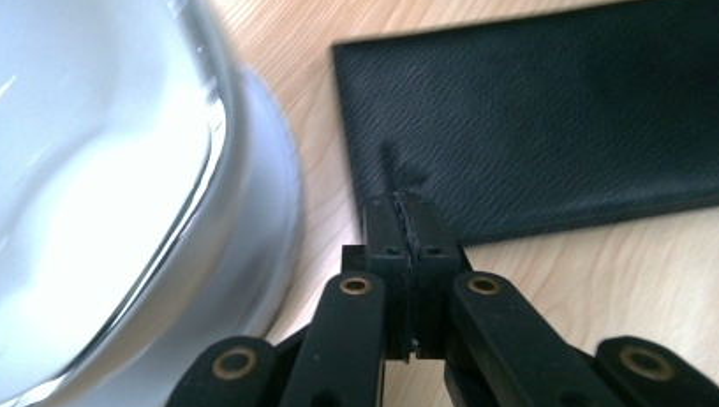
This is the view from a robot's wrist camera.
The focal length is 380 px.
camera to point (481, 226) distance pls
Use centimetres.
That's 13.5 centimetres.
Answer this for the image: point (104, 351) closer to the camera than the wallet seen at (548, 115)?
Yes.
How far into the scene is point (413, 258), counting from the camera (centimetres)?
7.9 centimetres.
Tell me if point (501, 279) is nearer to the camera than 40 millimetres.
No.
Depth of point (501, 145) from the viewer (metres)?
0.144 metres or so.
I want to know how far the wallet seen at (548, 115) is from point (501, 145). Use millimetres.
Straight line: 24 millimetres.
